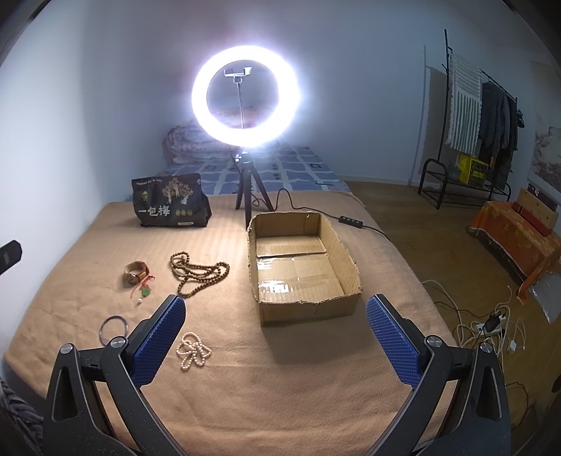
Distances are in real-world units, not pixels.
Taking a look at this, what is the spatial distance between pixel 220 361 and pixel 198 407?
8.2cm

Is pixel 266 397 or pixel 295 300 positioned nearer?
pixel 266 397

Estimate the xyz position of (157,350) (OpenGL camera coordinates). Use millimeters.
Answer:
(-51, -50, -72)

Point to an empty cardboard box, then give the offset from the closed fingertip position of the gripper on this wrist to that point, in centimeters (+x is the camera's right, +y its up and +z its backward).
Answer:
(302,267), offset (5.2, -3.2, -30.7)

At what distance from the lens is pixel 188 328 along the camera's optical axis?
0.311 meters

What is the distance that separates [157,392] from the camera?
8.22 inches

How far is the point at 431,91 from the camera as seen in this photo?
137.2 cm

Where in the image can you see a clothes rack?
(480, 116)

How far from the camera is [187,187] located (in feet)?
1.761

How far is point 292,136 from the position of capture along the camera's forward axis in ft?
5.482

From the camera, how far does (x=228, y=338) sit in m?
0.301

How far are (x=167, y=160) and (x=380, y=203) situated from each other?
5.139ft

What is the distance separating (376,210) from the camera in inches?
56.48

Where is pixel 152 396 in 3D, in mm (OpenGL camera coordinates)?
(-174, -231, -201)

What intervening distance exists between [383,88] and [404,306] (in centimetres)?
191.2

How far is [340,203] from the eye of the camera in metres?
0.715

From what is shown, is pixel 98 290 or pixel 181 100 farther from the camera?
pixel 181 100

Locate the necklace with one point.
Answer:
(198, 272)

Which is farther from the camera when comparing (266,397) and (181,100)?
(181,100)

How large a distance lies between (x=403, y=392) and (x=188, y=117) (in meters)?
1.511
